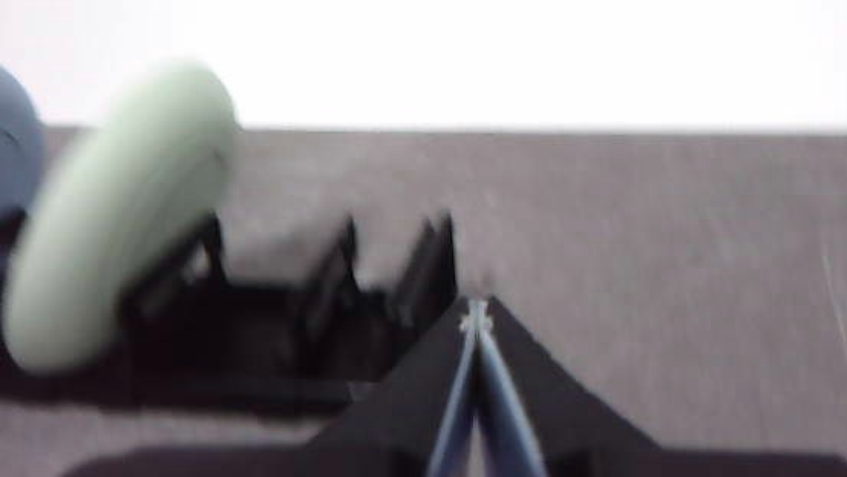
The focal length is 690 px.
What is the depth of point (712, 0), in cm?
72.3
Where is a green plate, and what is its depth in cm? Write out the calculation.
Position in the image: (118, 213)
Endpoints: (7, 351), (218, 78)
Span in the image = √((218 - 7)² + (351 - 78)²) = 345 px
Physical span ≈ 17.6 cm
Distance from the camera = focal length · physical span / span in the image = 690 · 17.6 / 345 = 35.2 cm
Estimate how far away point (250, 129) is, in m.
0.826
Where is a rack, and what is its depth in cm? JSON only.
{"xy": [305, 312], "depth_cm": 38.7}
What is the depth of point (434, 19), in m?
0.766
